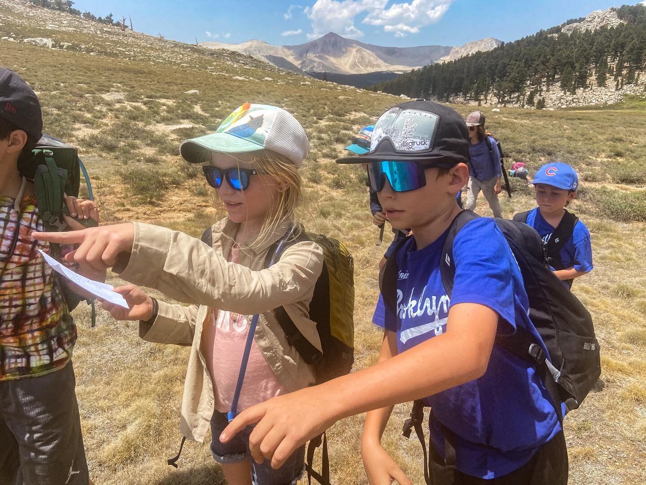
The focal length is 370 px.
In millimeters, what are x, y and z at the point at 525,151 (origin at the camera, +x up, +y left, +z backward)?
(4063, -8993, -16406)

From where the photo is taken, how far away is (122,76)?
92.8ft

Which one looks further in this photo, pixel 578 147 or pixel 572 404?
pixel 578 147

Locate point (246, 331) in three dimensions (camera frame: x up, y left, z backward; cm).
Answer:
(-36, 31, -150)

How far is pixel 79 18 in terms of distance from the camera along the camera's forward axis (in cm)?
7856

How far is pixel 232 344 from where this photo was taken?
5.00 feet

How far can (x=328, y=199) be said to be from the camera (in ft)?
32.7

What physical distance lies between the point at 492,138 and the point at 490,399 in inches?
237

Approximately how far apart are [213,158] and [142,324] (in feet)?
2.63

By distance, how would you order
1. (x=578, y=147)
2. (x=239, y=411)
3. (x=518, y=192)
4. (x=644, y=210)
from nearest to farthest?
(x=239, y=411) → (x=644, y=210) → (x=518, y=192) → (x=578, y=147)

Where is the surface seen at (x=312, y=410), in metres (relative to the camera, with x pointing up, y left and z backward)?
(-0.29, 0.02, -0.65)

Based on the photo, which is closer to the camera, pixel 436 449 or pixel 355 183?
pixel 436 449

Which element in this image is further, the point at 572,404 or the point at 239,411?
the point at 239,411

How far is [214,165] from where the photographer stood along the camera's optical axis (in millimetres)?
1448

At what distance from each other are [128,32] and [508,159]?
88.3 m

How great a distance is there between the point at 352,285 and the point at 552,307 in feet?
2.71

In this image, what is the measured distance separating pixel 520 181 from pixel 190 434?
1302cm

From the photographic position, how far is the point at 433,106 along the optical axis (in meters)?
1.12

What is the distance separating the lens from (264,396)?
153cm

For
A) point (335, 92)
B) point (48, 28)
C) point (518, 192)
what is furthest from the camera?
point (48, 28)

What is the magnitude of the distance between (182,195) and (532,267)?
952cm

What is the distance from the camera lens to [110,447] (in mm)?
2768

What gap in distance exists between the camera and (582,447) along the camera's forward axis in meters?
2.96
